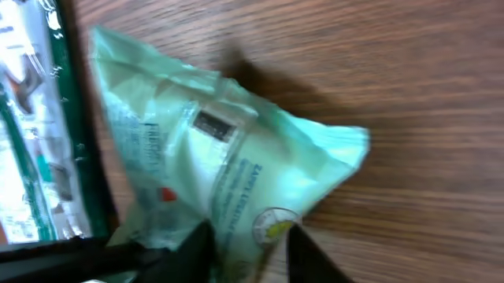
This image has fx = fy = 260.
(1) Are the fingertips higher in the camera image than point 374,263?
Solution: Yes.
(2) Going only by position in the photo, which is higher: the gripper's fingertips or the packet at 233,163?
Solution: The packet at 233,163.
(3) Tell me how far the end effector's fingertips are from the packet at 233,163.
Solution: 3.6 cm.
